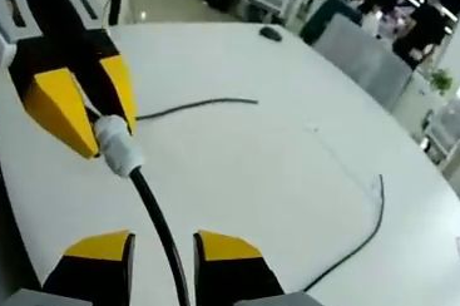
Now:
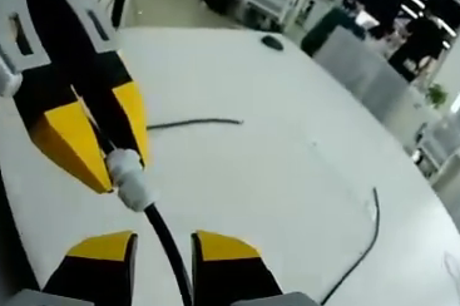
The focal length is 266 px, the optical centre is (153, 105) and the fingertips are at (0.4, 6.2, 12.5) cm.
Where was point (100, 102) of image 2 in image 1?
[89, 73]
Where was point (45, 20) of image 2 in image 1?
[39, 2]
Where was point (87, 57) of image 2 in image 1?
[77, 32]
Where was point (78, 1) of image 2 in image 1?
out of view
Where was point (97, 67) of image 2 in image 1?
[86, 41]
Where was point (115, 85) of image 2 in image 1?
[103, 57]
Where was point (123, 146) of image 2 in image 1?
[110, 113]
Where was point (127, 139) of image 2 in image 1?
[114, 107]
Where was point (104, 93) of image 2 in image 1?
[93, 64]
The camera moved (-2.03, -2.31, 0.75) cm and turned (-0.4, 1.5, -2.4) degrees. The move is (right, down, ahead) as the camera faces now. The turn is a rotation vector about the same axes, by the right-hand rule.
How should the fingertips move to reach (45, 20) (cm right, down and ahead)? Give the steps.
Same point in image 1: (39, 2)
Lens distortion: too large to triangulate
Depth ≈ 14.7 cm
Right of the camera ≈ -6.6 cm
Down from the camera ≈ -5.2 cm
From the fingertips = (right, down, depth) - fingertips = (-6.6, -5.2, 14.7) - (0.4, 6.2, 12.5) = (-7.0, -11.4, 2.2) cm
If I closed now, would that point be between the fingertips? no
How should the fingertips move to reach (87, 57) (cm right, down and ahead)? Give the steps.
Same point in image 1: (77, 32)
Lens distortion: too large to triangulate
Depth ≈ 14.4 cm
Right of the camera ≈ -3.7 cm
Down from the camera ≈ -2.7 cm
From the fingertips = (right, down, depth) - fingertips = (-3.7, -2.7, 14.4) - (0.4, 6.2, 12.5) = (-4.1, -8.9, 1.9) cm
If I closed now, would that point be between the fingertips? no
